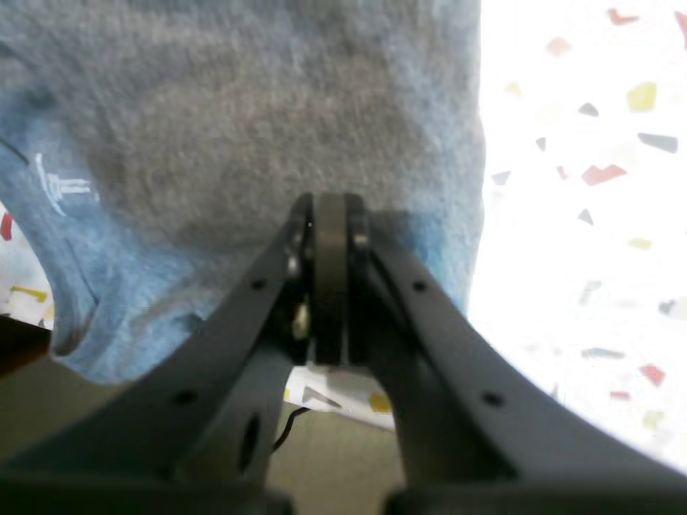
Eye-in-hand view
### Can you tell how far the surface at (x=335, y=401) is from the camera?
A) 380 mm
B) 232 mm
B

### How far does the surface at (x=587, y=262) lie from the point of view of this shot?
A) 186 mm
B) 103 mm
A

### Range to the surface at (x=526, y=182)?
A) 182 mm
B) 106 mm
A

